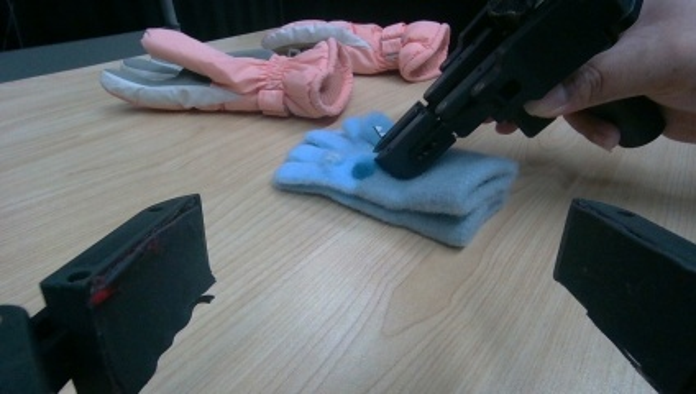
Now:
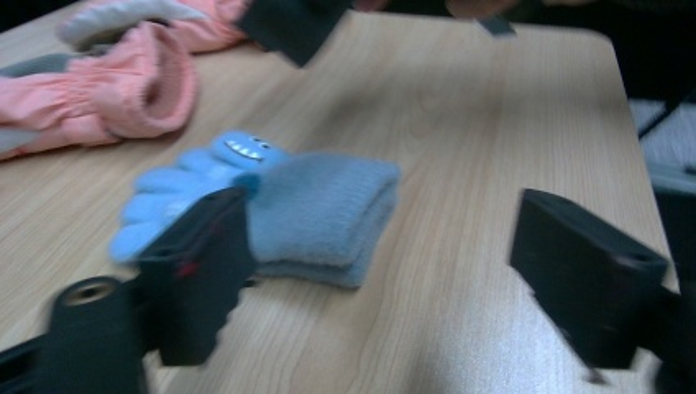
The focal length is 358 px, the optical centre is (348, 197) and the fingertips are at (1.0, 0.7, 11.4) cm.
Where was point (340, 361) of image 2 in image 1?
[436, 292]
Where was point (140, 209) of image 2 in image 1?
[304, 153]
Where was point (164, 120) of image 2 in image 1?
[327, 106]
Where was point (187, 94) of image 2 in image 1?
[345, 95]
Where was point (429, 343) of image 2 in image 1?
[515, 304]
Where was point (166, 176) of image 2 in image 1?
[329, 137]
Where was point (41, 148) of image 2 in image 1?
[237, 108]
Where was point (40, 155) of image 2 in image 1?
[232, 113]
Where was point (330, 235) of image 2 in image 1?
[452, 186]
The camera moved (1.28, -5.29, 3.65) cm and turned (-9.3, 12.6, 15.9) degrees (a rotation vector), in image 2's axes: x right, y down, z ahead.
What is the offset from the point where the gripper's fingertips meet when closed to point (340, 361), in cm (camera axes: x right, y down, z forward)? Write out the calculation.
Match in image 1: (436, 292)
Lens distortion: small
Without the rotation = (436, 292) rotated by (9.3, -12.6, -15.9) degrees = (369, 215)
Parallax in y = 215 - 361 = -146 px
Pixels from centre = 215 - 197 = 18 px
Depth = (focal length * move down - pixels from centre * move ahead) / parallax = (358 * (-5.29) - 18 * 3.65) / (-146) = (-1893.82 - 65.7) / (-146) = -1959.52 / (-146) = 13.4 cm
Right of the camera = (x - centre x) * depth / focal length = (340 - 348) * 13.4 / 358 = -0.3 cm
Down from the camera = (y - centre y) * depth / focal length = (361 - 197) * 13.4 / 358 = 6.1 cm
From the fingertips = (right, down, depth) - fingertips = (-0.3, 6.1, 13.4) - (1.0, 0.7, 11.4) = (-1.3, 5.4, 2.0) cm
Is that point where the fingertips would close? no
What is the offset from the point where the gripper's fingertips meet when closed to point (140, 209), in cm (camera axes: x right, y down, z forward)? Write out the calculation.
Match in image 1: (304, 153)
Lens distortion: small
Without the rotation = (304, 153) rotated by (9.3, -12.6, -15.9) degrees = (198, 115)
Parallax in y = 115 - 209 = -94 px
Pixels from centre = 115 - 197 = -82 px
Depth = (focal length * move down - pixels from centre * move ahead) / parallax = (358 * (-5.29) - (-82) * 3.65) / (-94) = (-1893.82 - (-299.3)) / (-94) = -1594.52 / (-94) = 17.0 cm
Right of the camera = (x - centre x) * depth / focal length = (140 - 348) * 17.0 / 358 = -9.9 cm
Down from the camera = (y - centre y) * depth / focal length = (209 - 197) * 17.0 / 358 = 0.6 cm
From the fingertips = (right, down, depth) - fingertips = (-9.9, 0.6, 17.0) - (1.0, 0.7, 11.4) = (-10.9, -0.1, 5.6) cm
Is that point where the fingertips would close? no
